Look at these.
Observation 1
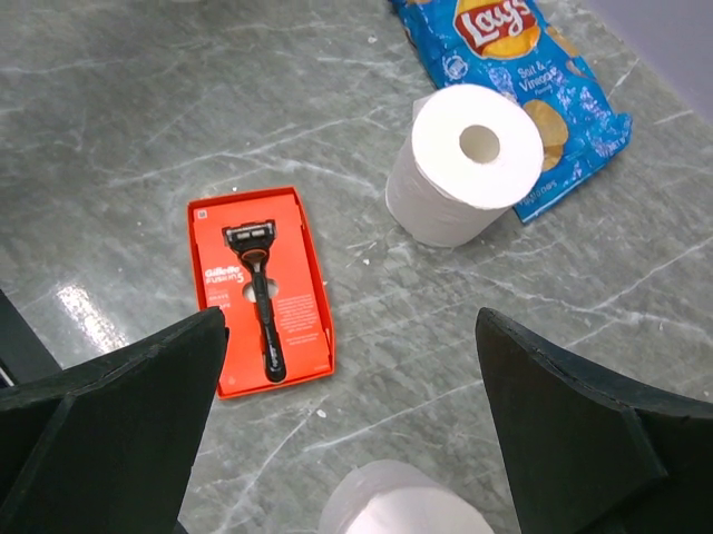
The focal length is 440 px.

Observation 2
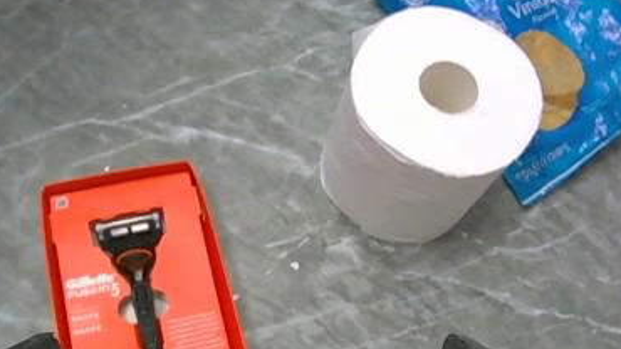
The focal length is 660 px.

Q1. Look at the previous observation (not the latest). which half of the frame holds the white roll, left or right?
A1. right

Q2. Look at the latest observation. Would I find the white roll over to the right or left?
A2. right

